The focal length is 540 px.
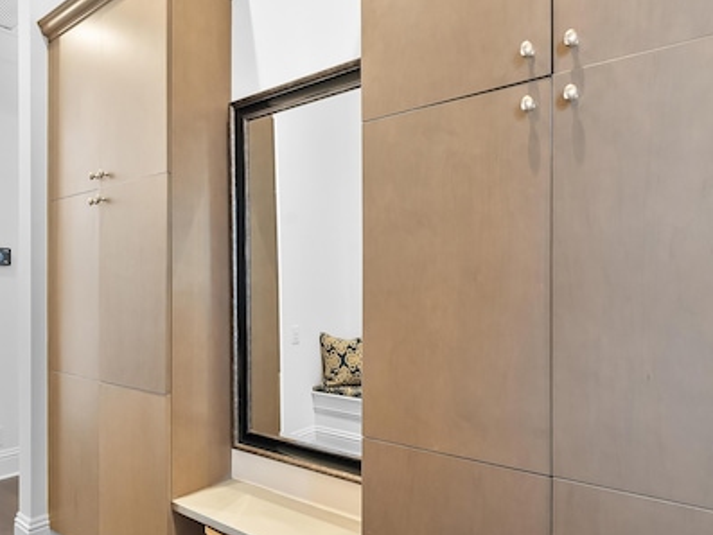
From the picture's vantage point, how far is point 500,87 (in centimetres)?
122

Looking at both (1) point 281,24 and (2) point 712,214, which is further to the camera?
(1) point 281,24

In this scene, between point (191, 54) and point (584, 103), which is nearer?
point (584, 103)

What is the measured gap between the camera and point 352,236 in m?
1.84

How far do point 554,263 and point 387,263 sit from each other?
387mm

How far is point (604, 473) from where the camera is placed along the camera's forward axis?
1075 millimetres

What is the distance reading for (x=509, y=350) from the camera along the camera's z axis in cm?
117

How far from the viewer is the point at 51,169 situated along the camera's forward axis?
2.46 metres

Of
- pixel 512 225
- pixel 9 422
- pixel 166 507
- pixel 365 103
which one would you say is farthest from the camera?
pixel 9 422

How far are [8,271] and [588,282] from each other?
3.81 meters

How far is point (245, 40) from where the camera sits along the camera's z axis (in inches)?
85.5

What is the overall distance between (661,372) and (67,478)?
2.37m

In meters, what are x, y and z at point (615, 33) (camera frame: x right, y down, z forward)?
(0.47, -0.43, 1.10)

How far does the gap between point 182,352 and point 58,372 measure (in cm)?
88

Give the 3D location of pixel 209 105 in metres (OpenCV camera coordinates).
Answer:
(-0.59, -0.64, 2.11)

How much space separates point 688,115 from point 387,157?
1.98ft

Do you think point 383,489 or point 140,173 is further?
point 140,173

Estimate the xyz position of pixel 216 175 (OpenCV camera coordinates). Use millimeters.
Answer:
(-570, -369, 2126)

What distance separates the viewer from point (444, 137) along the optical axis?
129 centimetres

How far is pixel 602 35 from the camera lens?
3.64ft

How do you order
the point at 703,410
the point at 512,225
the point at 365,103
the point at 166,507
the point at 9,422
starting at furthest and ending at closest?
the point at 9,422
the point at 166,507
the point at 365,103
the point at 512,225
the point at 703,410

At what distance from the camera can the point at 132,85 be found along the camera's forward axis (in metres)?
2.07

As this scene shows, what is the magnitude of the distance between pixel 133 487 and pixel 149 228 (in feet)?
3.33
